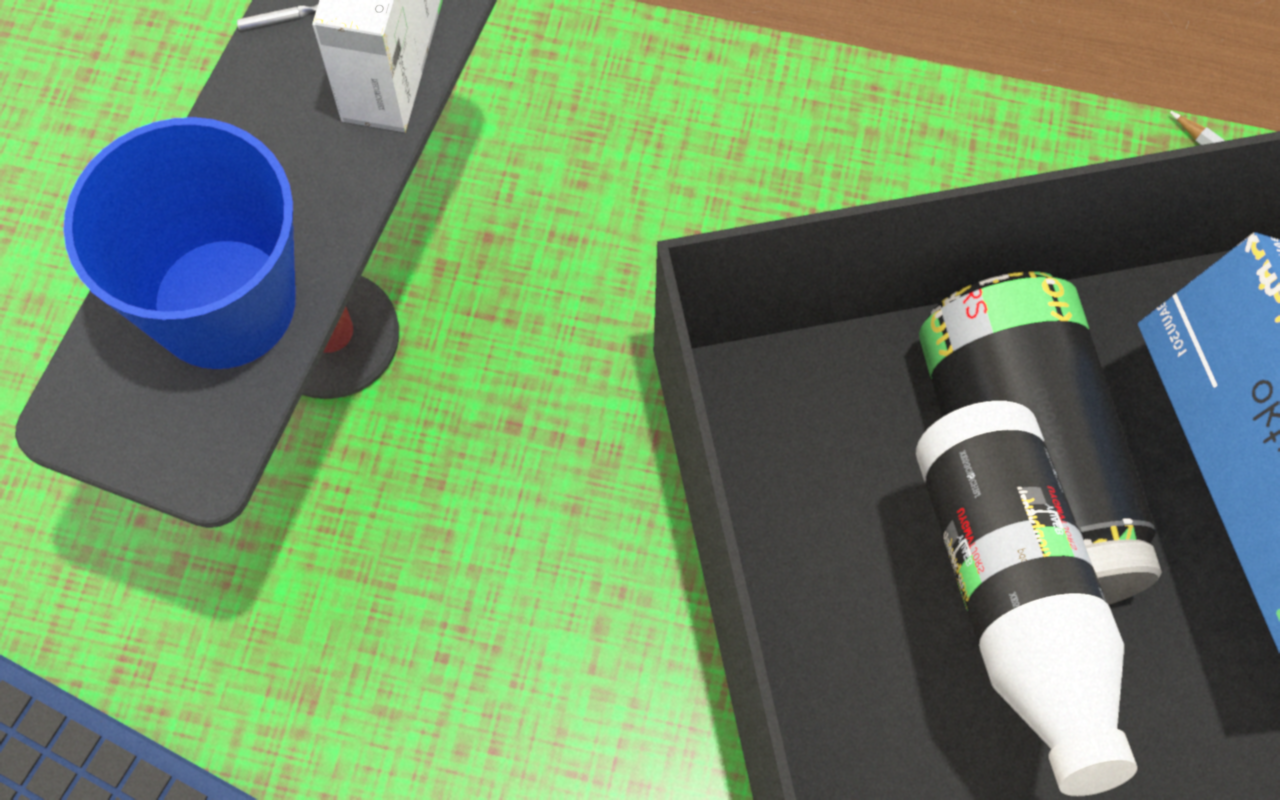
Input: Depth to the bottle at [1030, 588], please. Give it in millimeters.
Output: The bottle at [1030, 588] sits about 665 mm away.
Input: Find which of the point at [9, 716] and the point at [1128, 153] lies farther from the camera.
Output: The point at [1128, 153] sits farther back.
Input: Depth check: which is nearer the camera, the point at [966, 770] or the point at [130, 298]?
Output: It looks like the point at [130, 298] is nearer.
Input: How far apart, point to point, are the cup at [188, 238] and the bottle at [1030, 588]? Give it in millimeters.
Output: Around 366 mm.
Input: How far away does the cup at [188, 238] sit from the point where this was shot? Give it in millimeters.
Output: Maybe 691 mm.
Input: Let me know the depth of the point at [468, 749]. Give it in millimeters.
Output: About 779 mm from the camera.
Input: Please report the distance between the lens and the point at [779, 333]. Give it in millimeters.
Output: Approximately 855 mm.
